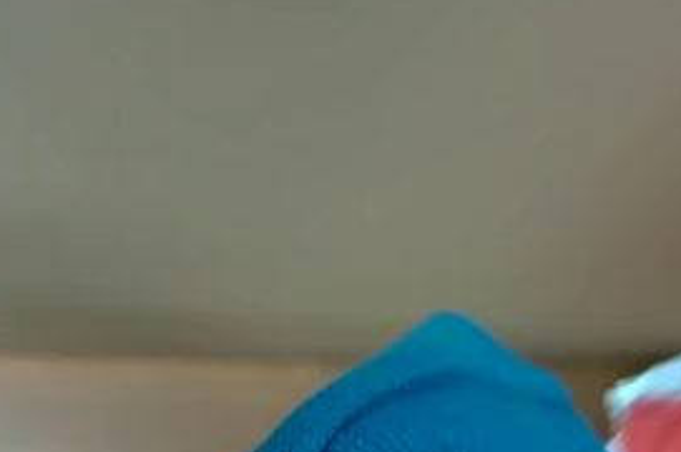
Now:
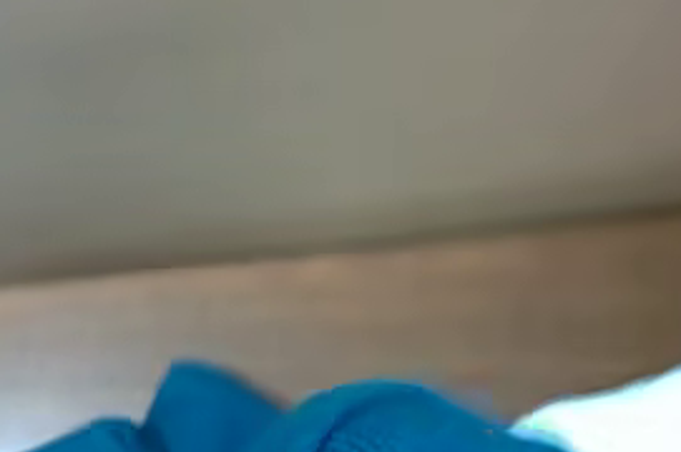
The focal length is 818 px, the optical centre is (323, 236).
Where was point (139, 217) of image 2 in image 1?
[172, 306]
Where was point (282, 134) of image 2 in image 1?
[309, 253]
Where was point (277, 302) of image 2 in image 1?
[265, 394]
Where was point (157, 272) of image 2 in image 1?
[165, 360]
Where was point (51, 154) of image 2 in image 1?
[130, 241]
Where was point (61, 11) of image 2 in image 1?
[193, 136]
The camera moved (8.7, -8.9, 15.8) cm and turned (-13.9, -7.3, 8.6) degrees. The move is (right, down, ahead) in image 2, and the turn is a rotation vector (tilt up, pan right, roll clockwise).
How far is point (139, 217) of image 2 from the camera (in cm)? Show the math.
Match in image 1: (172, 306)
Lens distortion: small
Without the rotation = (172, 306) rotated by (13.9, 7.3, -8.6) degrees = (275, 121)
Disparity in x = 275 − 139 = 136 px
Pixels from centre = 275 − 323 = -48 px
Depth = (focal length × move right − pixels from centre × move ahead) / disparity = (818 × 8.7 − (-48) × 15.8) / 136 = (7116.6 − (-758.4)) / 136 = 7875 / 136 = 57.9 cm
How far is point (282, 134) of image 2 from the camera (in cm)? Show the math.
Match in image 1: (309, 253)
Lens distortion: small
Without the rotation = (309, 253) rotated by (13.9, 7.3, -8.6) degrees = (402, 45)
Disparity in x = 402 − 282 = 120 px
Pixels from centre = 402 − 323 = 79 px
Depth = (focal length × move right − pixels from centre × move ahead) / disparity = (818 × 8.7 − 79 × 15.8) / 120 = (7116.6 − 1248.2) / 120 = 5868.4 / 120 = 48.9 cm
